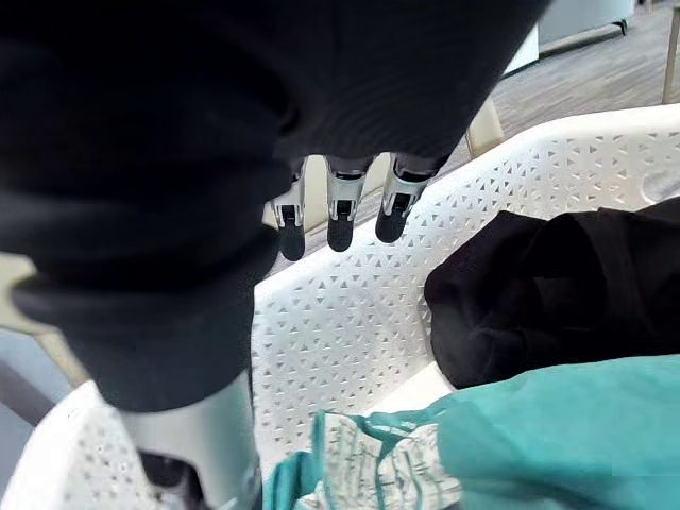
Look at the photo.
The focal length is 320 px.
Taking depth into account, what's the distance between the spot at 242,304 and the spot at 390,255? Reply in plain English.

Roughly 15.2 cm in a straight line.

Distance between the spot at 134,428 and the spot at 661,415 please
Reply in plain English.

It's about 13.3 cm.

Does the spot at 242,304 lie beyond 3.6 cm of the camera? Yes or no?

Yes

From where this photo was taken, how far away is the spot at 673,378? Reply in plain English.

Around 9.1 cm.

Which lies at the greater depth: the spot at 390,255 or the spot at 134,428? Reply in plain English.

It's the spot at 390,255.

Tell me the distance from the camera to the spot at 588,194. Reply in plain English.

21.8 cm or so.

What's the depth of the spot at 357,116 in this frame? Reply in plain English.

That's 5.6 cm.

